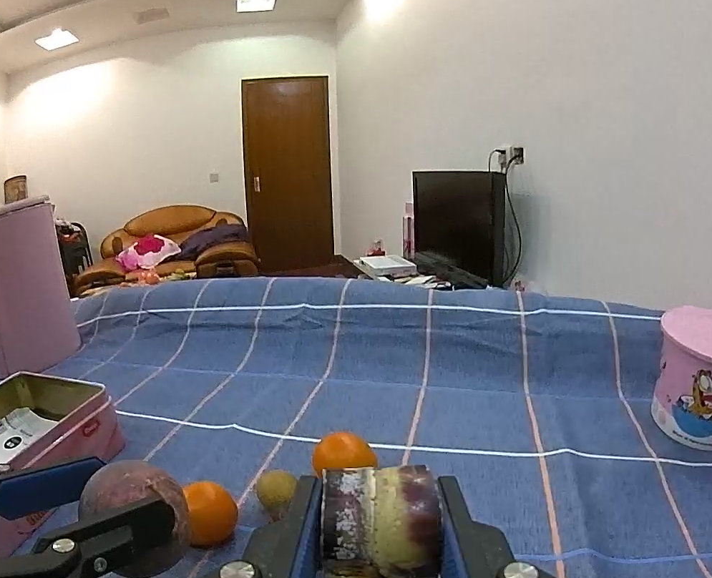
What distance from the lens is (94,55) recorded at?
11.648ft

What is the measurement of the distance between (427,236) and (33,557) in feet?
7.04

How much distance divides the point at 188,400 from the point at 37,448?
0.510 ft

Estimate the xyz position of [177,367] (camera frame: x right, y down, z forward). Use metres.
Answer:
(-0.187, 0.075, 0.427)

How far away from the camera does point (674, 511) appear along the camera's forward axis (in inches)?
7.37

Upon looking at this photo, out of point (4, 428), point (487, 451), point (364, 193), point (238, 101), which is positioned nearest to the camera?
point (487, 451)

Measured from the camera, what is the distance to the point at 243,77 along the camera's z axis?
13.381 feet

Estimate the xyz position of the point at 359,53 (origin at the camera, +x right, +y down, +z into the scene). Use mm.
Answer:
(11, -2098, 3479)

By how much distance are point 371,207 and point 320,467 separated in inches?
135.10

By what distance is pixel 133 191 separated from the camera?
3970 millimetres

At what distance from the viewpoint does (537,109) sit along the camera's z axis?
145.2cm

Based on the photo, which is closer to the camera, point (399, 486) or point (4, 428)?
point (399, 486)

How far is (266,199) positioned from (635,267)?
384.7 centimetres

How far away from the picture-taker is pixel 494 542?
7.8 centimetres

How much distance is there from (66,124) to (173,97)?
3.865 feet

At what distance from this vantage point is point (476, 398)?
1.113ft

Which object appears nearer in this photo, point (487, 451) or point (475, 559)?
point (475, 559)

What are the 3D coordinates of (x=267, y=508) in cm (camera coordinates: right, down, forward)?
(-5.0, 11.8, 21.5)

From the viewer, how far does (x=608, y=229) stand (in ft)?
3.89

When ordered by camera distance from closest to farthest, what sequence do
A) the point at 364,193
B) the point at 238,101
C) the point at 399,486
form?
1. the point at 399,486
2. the point at 364,193
3. the point at 238,101

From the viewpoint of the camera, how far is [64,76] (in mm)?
3493

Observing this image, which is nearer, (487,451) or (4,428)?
(487,451)

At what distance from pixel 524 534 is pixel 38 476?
230 mm
